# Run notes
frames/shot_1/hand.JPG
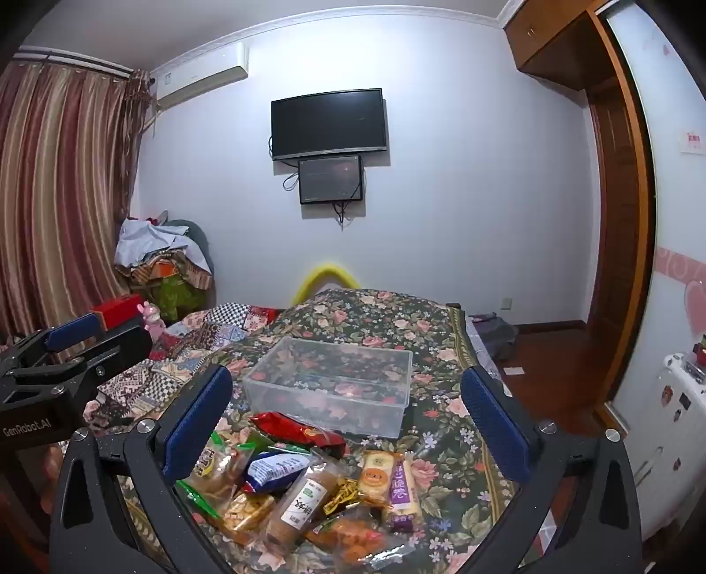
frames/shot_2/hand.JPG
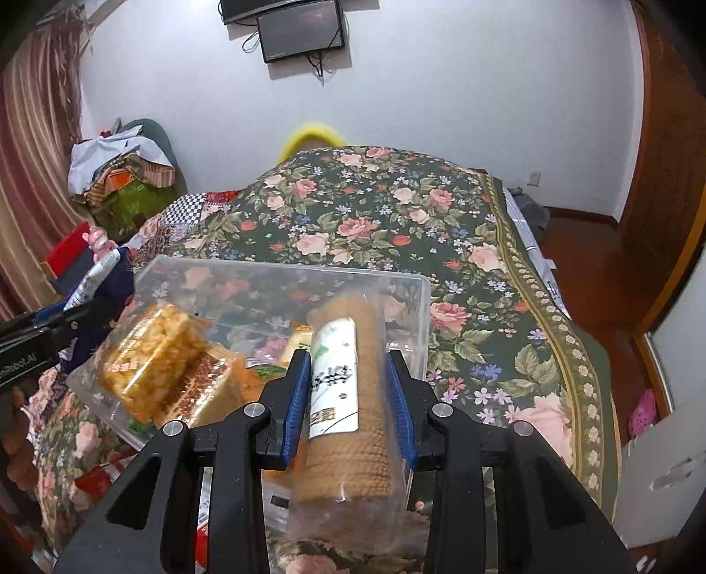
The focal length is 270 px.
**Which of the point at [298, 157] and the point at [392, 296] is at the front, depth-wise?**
The point at [392, 296].

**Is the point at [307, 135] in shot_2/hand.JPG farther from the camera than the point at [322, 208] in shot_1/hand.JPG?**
No.

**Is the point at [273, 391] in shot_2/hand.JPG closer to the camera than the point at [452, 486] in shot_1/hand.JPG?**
Yes.

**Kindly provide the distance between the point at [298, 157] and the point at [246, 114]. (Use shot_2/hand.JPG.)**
Around 3.1 ft.

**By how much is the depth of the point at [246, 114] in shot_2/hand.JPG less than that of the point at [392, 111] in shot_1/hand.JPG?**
0.9 ft.

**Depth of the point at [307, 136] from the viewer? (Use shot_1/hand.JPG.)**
Around 4.8 ft.

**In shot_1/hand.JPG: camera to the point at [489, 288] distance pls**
Around 5.6 ft.

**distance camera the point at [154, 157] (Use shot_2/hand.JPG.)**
Around 3.7 ft.

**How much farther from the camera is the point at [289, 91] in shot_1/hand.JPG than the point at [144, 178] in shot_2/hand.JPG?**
1.0 ft.

